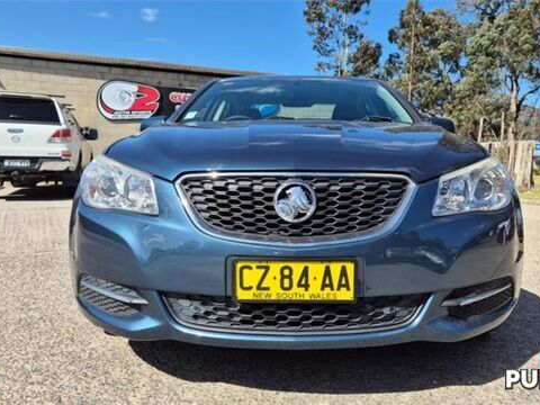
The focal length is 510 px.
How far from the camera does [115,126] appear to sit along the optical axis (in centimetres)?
1646

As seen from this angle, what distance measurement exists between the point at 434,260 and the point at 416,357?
2.03ft

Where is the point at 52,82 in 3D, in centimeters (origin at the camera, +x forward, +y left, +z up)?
(1537, 636, 351)

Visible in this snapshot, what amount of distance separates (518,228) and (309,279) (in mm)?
913

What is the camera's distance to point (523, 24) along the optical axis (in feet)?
68.6

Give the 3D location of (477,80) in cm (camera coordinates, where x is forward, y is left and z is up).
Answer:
(2646, -1087, 639)

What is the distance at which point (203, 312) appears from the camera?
1.82 metres

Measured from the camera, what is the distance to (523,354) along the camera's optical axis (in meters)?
2.20

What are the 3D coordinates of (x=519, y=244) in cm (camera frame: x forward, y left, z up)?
(199, -98, -17)

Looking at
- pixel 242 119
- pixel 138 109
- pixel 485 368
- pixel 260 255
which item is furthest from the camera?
pixel 138 109

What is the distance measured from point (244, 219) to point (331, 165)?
1.16 ft

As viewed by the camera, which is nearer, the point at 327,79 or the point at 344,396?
the point at 344,396

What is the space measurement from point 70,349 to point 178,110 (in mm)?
1442

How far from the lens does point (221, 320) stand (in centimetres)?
180

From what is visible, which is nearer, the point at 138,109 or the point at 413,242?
the point at 413,242

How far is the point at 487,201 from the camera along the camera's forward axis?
1896 mm

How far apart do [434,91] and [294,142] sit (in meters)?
32.6

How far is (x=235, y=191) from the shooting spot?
178cm

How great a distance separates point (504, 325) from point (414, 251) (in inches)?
46.5

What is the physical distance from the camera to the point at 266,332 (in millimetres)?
1747

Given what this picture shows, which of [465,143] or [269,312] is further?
[465,143]

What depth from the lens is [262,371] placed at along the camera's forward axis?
2.03m

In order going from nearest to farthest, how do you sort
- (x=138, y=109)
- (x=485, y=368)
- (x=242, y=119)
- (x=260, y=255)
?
1. (x=260, y=255)
2. (x=485, y=368)
3. (x=242, y=119)
4. (x=138, y=109)
